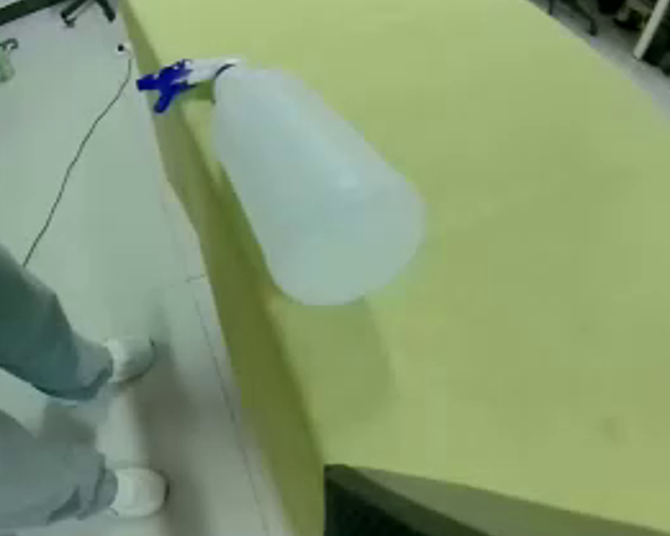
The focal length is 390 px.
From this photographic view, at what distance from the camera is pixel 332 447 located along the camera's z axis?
0.694 feet

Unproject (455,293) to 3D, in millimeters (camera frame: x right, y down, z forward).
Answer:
(80, 16, 276)

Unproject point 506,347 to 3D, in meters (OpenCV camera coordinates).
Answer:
(0.111, 0.048, 0.264)

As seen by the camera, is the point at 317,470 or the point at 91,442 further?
the point at 91,442

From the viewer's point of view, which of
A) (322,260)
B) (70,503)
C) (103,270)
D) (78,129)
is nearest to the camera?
(322,260)

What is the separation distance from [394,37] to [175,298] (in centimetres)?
82.7

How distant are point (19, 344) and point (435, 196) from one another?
0.570 metres

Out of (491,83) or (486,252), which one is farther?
(491,83)

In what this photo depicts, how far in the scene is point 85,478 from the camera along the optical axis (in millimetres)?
552

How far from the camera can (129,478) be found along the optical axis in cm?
70.1

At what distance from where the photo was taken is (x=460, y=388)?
24.5 centimetres

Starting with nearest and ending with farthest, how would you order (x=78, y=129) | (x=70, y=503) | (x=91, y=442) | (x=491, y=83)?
(x=491, y=83)
(x=70, y=503)
(x=91, y=442)
(x=78, y=129)

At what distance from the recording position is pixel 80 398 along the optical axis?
2.392ft

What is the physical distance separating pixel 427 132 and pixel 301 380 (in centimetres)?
24.3

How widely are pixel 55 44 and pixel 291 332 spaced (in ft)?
7.598

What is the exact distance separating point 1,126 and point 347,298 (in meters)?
1.825

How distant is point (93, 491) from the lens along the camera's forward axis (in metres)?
0.579

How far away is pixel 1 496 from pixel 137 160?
1.184 metres

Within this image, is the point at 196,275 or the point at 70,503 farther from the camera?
the point at 196,275

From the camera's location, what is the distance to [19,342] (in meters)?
0.434

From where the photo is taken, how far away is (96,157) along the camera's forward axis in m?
1.203

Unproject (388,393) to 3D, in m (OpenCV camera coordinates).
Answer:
(0.033, 0.071, 0.233)

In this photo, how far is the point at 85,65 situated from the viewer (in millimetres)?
1487
